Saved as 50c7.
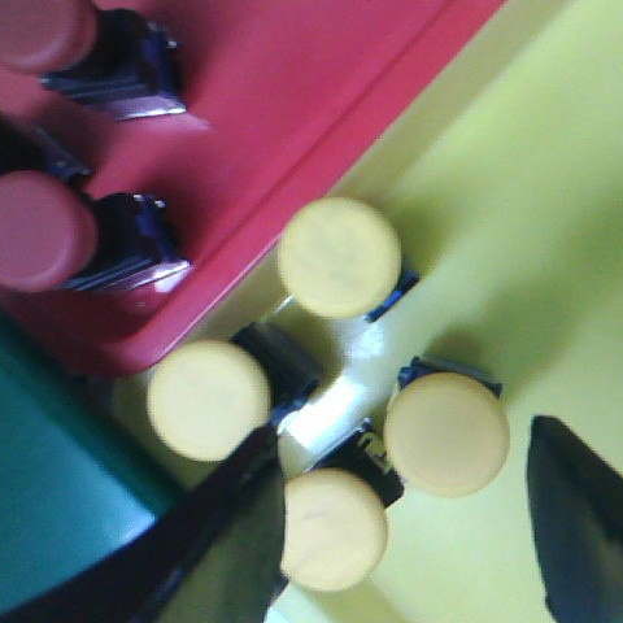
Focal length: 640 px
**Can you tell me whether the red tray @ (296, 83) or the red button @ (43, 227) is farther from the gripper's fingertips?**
the red tray

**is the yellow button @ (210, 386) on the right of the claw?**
nope

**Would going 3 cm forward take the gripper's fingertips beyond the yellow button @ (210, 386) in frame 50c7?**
nope

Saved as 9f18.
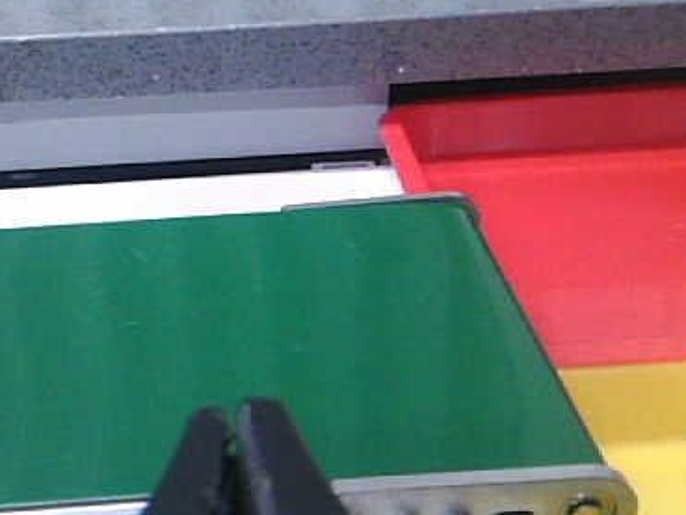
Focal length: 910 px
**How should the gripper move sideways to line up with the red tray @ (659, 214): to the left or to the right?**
right

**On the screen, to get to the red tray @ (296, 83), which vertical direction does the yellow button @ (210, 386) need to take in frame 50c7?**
up

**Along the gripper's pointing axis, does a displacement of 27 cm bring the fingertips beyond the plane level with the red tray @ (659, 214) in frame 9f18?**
nope

